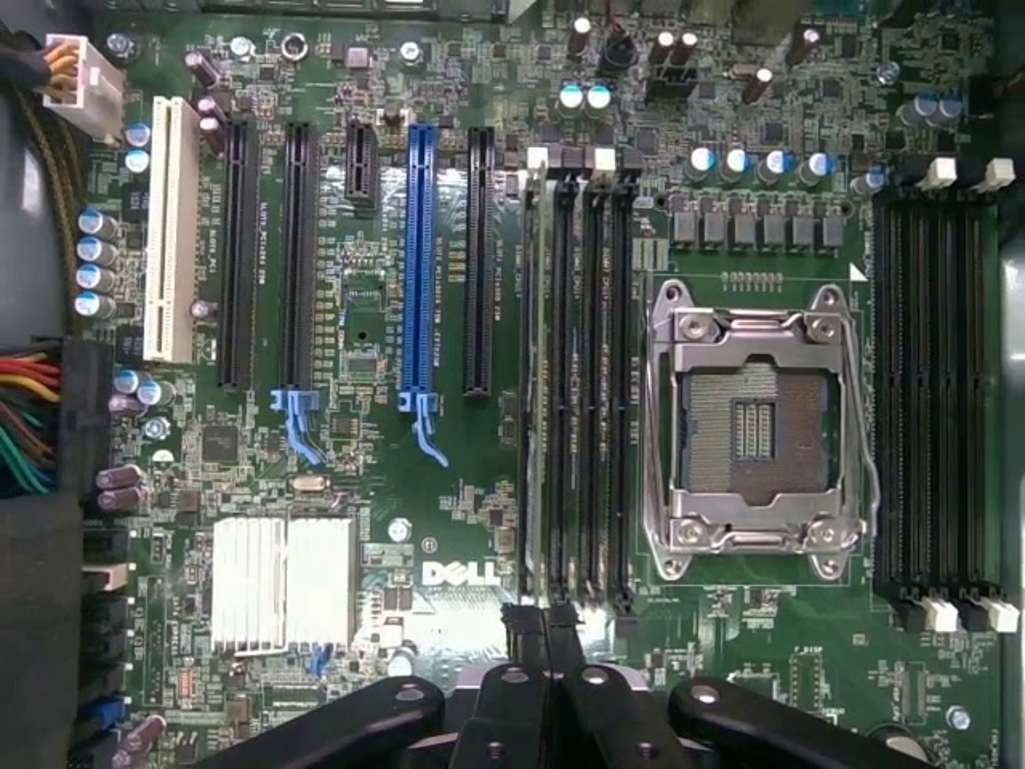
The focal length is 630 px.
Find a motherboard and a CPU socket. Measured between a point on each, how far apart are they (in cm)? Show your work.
Motherboard: at (596, 311), depth ≈ 22.3 cm
CPU socket: at (756, 457), depth ≈ 22.2 cm
Gap across the image ≈ 7.6 cm
Depth gap = 22.3 − 22.2 = 0.1 cm
Total distance = √(gap across the image² + depth gap²) = √(7.6² + 0.1²) = 7.6 cm
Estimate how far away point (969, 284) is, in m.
0.226
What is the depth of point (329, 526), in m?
0.212
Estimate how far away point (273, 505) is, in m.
0.218
